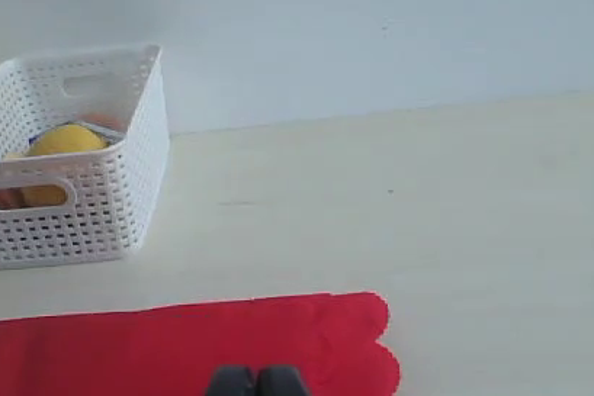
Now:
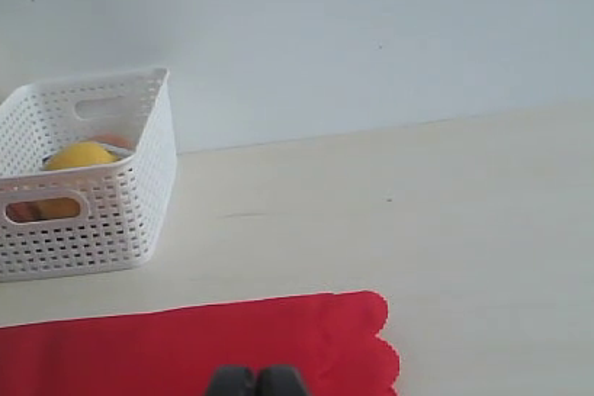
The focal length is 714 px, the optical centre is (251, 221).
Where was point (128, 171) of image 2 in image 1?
[117, 158]
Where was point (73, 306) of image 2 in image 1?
[58, 299]
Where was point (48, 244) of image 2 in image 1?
[33, 232]
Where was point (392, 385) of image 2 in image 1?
[392, 395]
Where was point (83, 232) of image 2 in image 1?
[69, 221]
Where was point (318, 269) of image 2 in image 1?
[315, 264]
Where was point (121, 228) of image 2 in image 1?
[109, 217]
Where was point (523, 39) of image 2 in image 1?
[531, 24]
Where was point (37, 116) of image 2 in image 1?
[22, 92]
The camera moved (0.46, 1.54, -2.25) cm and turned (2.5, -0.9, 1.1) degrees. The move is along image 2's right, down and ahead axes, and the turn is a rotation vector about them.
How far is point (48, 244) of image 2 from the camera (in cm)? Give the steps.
Match in image 1: (33, 232)
Lens distortion: small
Without the rotation = (33, 232) rotated by (-2.5, 0.9, -1.1) degrees = (45, 267)
Shift in y = 267 - 244 = 23 px
Pixels from centre = 267 - 221 = 46 px
Depth = (focal length * move down - pixels from centre * move ahead) / shift = (714 * 1.54 - 46 * (-2.25)) / 23 = (1099.56 - (-103.5)) / 23 = 1203.06 / 23 = 52.3 cm
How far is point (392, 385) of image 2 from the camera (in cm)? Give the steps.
Match in image 1: (392, 395)
Lens distortion: small
Without the rotation = (392, 395) rotated by (-2.5, 0.9, -1.1) degrees = (409, 426)
Shift in y = 426 - 385 = 41 px
Pixels from centre = 426 - 221 = 205 px
Depth = (focal length * move down - pixels from centre * move ahead) / shift = (714 * 1.54 - 205 * (-2.25)) / 41 = (1099.56 - (-461.25)) / 41 = 1560.81 / 41 = 38.1 cm
